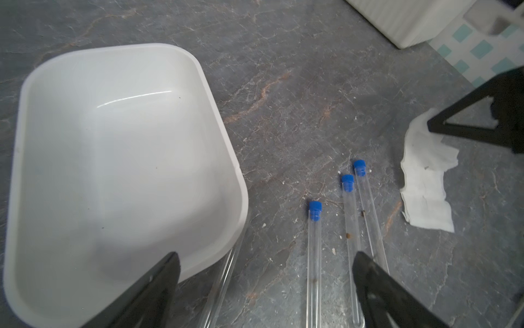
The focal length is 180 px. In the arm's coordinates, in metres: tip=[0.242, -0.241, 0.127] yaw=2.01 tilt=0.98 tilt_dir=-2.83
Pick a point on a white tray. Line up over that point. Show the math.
White tray: pixel (113, 51)
Going straight down, the gripper lands at: (243, 264)
Error right in the image: about -0.163 m
Error up in the image: about 0.196 m
Image right, in the arm's axes = (cos(yaw), sin(yaw)) = (cos(2.01), sin(2.01)) = (-0.425, 0.905)
Image up, in the arm's axes = (-sin(yaw), cos(yaw)) = (-0.905, -0.425)
Move = error right * image right + error up * image up = -0.163 * (-0.425, 0.905) + 0.196 * (-0.905, -0.425) = (-0.108, -0.231) m
New position = tip + move = (0.242, -0.241) + (-0.108, -0.231) = (0.134, -0.472) m
Distance to move = sqrt((-0.108)^2 + (-0.231)^2) = 0.255 m
Lined up before the move (within 0.02 m)? 0.255 >= 0.02, so no
